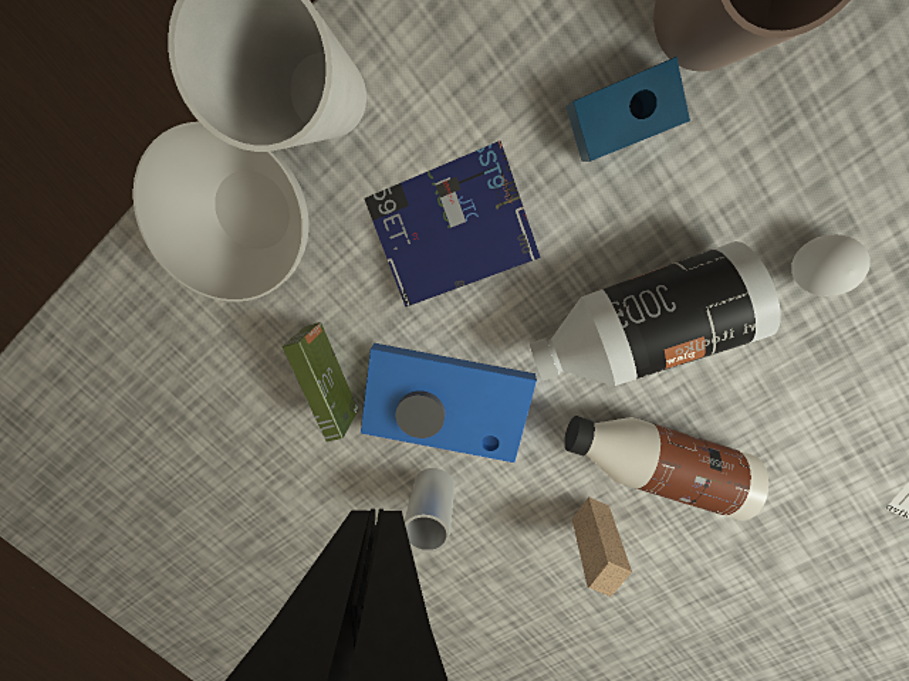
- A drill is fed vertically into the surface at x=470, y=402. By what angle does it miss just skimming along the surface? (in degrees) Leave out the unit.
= 90
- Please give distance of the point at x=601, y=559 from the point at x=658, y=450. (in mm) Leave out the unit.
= 100
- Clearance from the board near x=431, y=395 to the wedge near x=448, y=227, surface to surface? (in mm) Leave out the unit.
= 42
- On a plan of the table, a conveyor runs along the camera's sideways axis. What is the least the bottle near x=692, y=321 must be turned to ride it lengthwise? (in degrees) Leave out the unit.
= 23
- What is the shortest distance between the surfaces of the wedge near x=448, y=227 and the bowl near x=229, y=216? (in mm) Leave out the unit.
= 45
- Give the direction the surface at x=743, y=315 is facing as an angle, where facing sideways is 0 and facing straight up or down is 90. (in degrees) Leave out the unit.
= 89
